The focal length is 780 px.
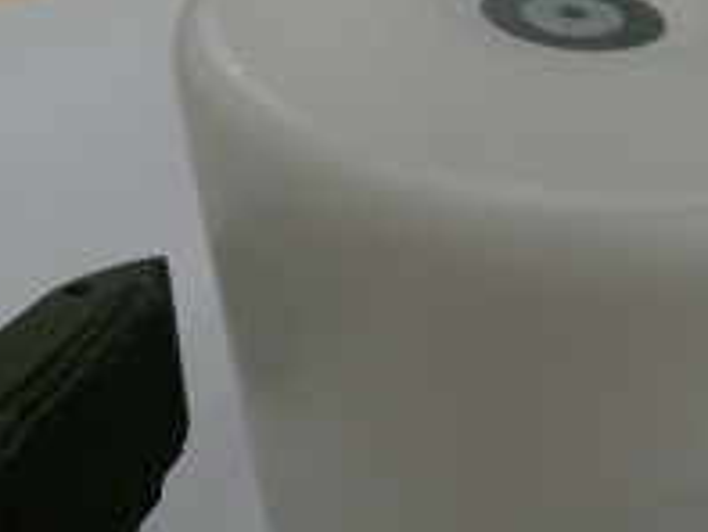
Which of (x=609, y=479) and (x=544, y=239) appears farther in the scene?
(x=609, y=479)

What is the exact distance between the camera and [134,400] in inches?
3.29

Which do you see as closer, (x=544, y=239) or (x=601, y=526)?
(x=544, y=239)

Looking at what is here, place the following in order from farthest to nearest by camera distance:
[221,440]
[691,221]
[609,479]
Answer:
[221,440] > [609,479] > [691,221]

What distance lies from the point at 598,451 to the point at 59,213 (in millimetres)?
222

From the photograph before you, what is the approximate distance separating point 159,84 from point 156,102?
0.013 m

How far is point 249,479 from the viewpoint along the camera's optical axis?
0.182 meters

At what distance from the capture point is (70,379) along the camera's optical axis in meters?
0.075

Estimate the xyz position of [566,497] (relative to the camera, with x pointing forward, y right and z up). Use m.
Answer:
(0.079, 0.022, -0.024)

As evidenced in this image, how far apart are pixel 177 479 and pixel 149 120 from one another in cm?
15.9

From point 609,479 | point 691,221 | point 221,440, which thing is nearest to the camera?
point 691,221

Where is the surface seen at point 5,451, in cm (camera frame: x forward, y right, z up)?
(6.7, -2.8, -1.5)

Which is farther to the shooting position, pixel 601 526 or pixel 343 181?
pixel 601 526

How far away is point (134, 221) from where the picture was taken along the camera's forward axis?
25.6 cm

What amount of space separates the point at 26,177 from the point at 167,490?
0.139 meters

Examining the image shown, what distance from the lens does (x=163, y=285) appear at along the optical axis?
91mm

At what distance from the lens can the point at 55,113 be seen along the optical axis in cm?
30.7

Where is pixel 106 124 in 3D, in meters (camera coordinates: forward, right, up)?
(0.300, -0.088, 0.052)

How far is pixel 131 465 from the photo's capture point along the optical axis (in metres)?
0.084

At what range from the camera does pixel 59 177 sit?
0.903 ft

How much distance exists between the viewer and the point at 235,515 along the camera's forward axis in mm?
176

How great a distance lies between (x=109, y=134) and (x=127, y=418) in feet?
0.754
